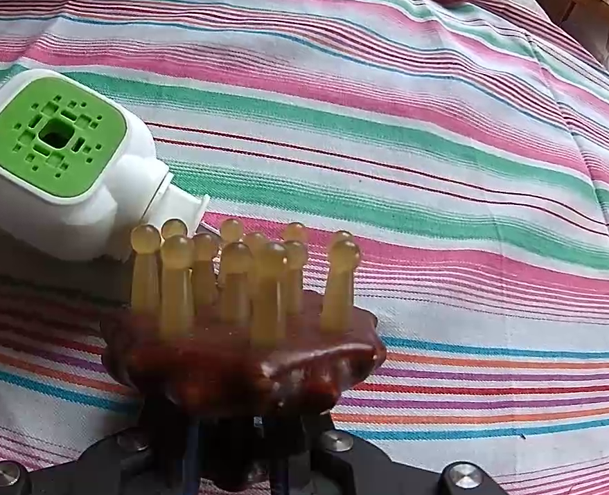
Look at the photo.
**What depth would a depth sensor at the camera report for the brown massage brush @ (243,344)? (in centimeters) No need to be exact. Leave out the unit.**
8

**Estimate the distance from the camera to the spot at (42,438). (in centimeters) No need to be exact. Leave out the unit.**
9

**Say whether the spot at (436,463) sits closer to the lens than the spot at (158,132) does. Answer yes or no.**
Yes

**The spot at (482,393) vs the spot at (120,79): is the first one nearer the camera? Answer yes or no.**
Yes

